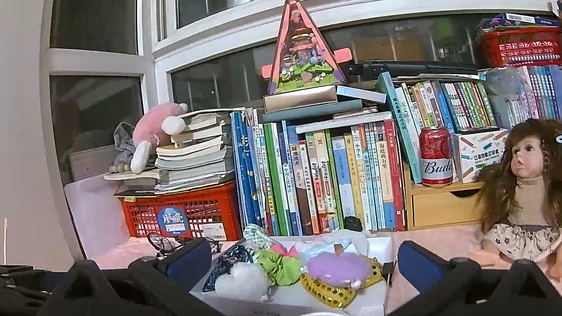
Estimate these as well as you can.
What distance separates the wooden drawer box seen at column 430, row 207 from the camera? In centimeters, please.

55.3

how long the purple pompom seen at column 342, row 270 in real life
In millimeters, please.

80

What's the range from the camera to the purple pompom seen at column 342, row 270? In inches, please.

13.2

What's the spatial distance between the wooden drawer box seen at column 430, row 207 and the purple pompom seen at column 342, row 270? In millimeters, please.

302

